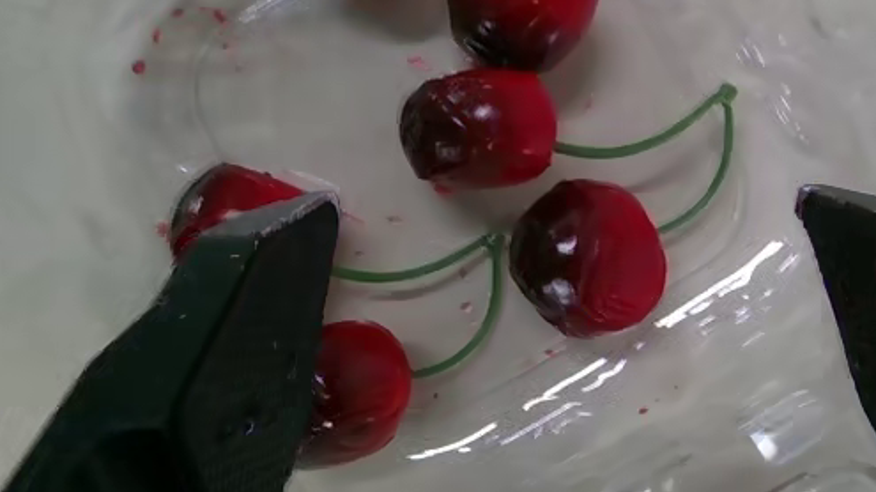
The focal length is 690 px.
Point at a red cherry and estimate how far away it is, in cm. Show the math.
Pixel: (586, 250)
Edge pixels: (542, 198), (639, 320)
Size in pixels = √((639 - 542)² + (320 - 198)²) = 156 px
Real size ≈ 3.1 cm
Depth = focal length · real size / size in pixels = 690 · 3.1 / 156 = 13.7 cm
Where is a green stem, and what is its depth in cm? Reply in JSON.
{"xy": [602, 153], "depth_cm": 15.6}
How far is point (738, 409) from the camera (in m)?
0.153
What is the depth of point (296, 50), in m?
0.156
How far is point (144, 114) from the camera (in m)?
0.155
